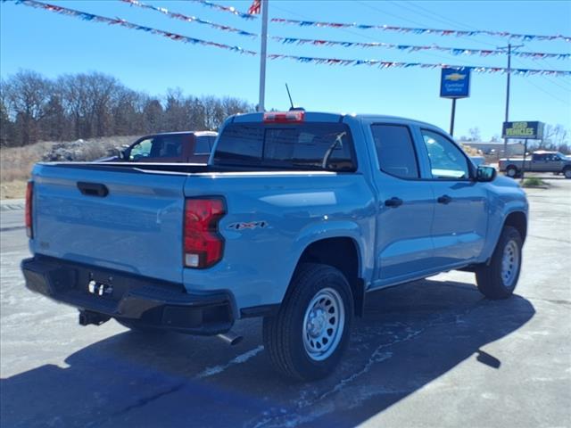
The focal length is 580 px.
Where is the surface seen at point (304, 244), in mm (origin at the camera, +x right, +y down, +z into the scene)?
(132, 211, 3990)

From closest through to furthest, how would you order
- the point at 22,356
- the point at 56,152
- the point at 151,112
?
the point at 22,356 < the point at 56,152 < the point at 151,112

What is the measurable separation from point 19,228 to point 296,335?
1017 centimetres

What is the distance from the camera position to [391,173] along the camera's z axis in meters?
5.01

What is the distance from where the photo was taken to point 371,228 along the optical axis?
4613 millimetres

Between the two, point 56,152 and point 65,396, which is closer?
point 65,396

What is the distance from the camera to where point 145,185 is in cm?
361

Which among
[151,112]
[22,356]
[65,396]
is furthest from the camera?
[151,112]

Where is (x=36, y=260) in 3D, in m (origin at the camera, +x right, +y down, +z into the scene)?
(-1.89, 0.36, 4.42)

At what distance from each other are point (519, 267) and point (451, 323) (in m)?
1.82

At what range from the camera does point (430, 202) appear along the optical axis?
17.5 ft

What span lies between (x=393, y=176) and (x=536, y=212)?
14.4 meters

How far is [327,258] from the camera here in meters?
4.65

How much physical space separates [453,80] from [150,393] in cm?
2526

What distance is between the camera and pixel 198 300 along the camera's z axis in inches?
136

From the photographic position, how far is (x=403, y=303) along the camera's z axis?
6.64 meters

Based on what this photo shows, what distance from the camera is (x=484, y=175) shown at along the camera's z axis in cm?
610

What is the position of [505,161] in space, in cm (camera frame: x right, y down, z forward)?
(1672, -397, 4422)

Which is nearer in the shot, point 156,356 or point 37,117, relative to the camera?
point 156,356

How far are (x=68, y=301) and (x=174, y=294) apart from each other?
0.97 m

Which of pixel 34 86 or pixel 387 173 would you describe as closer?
pixel 387 173

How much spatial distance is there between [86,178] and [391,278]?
8.74 ft

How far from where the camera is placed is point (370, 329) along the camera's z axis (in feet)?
18.6
